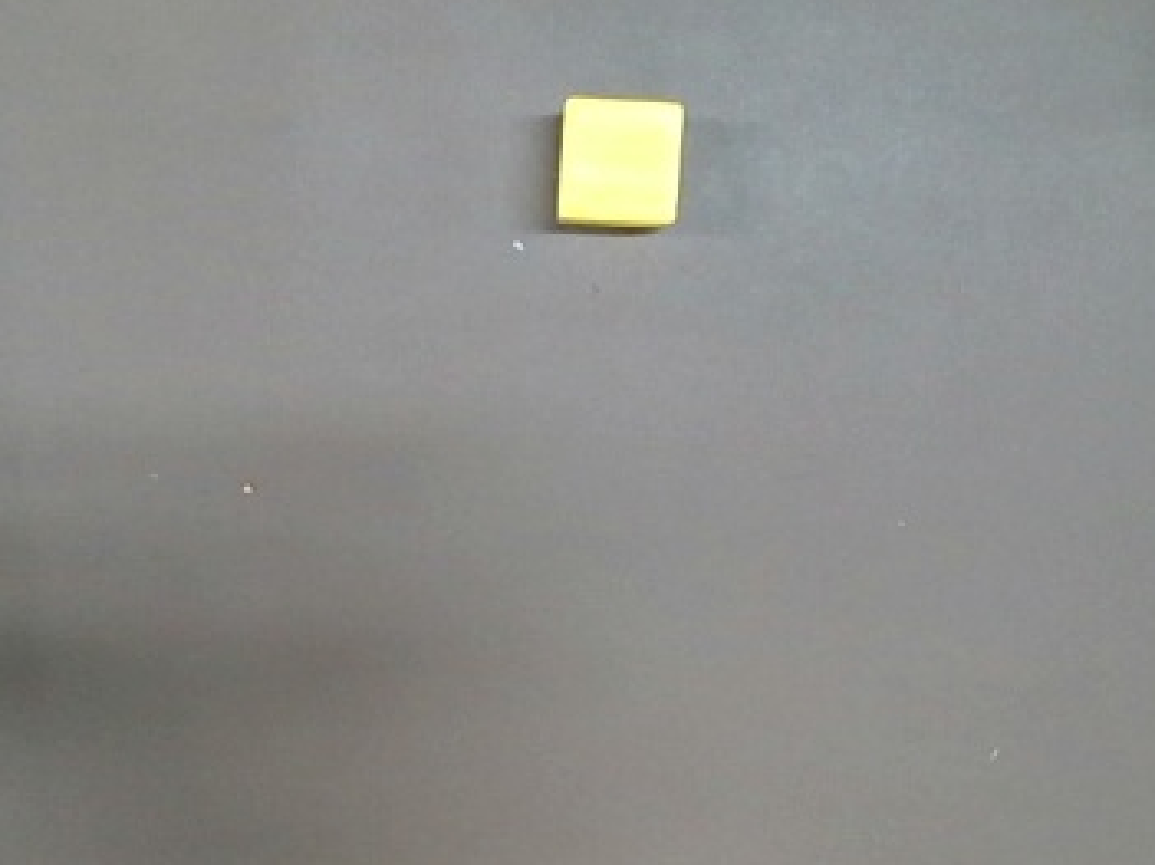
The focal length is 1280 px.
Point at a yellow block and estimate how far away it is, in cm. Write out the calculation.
Pixel: (623, 162)
Edges: (615, 230), (622, 96)
Span in pixels = √((622 − 615)² + (230 − 96)²) = 134 px
Real span ≈ 5.4 cm
Distance = focal length × real span ÷ span in pixels = 1280 × 5.4 ÷ 134 = 51.6 cm
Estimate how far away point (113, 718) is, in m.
0.637
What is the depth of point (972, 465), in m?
0.599
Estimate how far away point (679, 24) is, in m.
0.562
